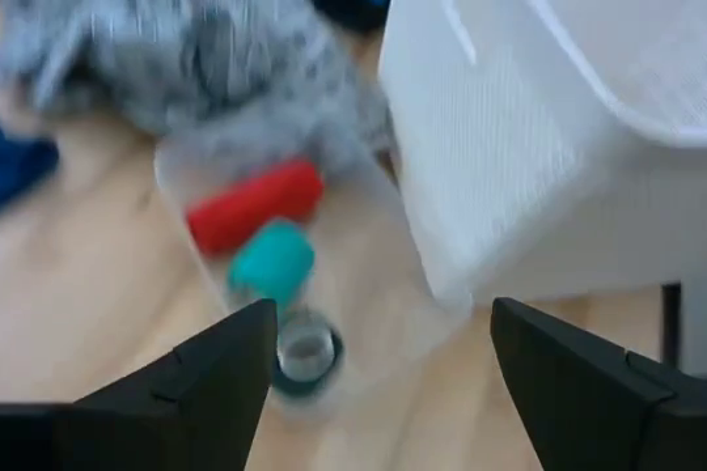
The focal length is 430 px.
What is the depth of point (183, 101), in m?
0.333
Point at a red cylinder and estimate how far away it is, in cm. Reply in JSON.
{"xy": [254, 207], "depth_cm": 31.9}
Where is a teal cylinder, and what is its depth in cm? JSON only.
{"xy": [272, 257], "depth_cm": 28.8}
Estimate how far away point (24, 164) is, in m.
0.326
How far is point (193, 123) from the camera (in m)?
0.340
